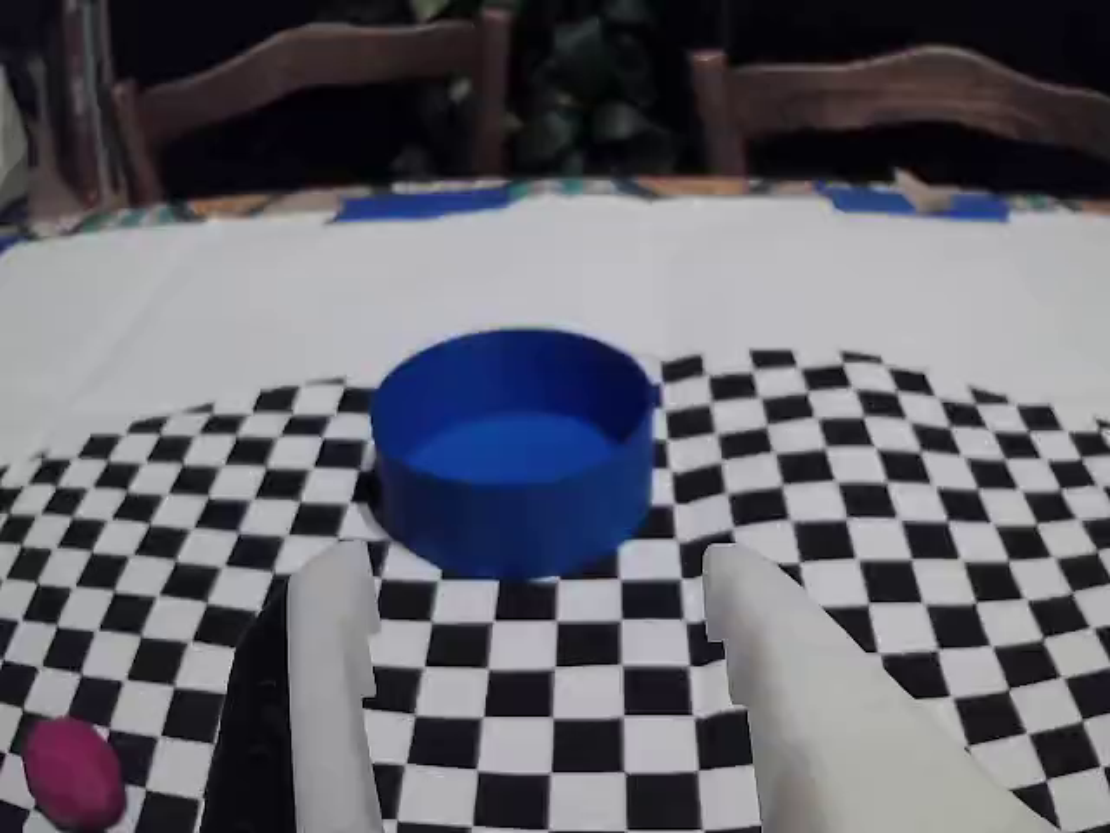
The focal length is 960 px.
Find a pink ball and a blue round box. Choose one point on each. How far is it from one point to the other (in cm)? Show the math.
Pink ball: at (71, 767), depth ≈ 19.5 cm
Blue round box: at (514, 432), depth ≈ 38.1 cm
Difference in the image plane ≈ 13.6 cm
Depth difference = 38.1 - 19.5 = 18.6 cm
Total distance = √(difference in the image plane² + depth difference²) = √(13.6² + 18.6²) = 23.0 cm
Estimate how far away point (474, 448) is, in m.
0.373
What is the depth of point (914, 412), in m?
0.384
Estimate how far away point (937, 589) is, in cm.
29.8
